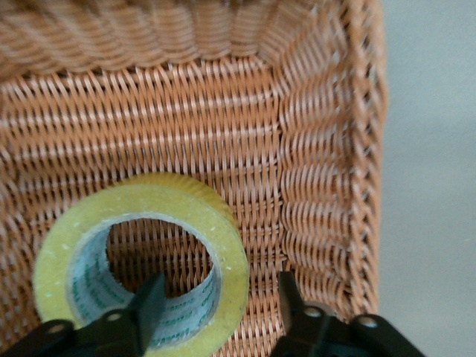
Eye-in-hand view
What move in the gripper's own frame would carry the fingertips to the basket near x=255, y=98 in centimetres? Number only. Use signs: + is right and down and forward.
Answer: [2.1, -10.9, 3.3]
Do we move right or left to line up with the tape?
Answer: left
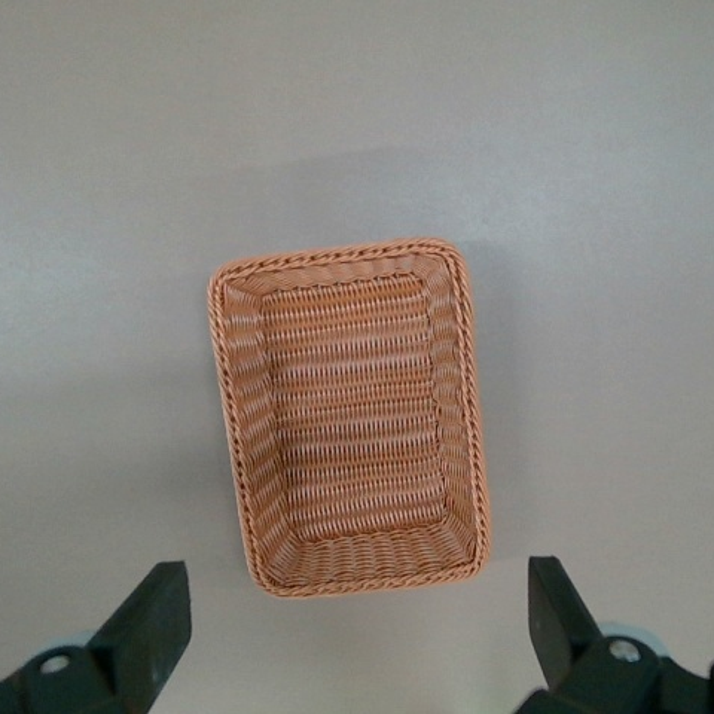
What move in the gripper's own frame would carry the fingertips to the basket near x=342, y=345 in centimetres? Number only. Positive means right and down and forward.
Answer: [-4.2, -2.3, 43.9]
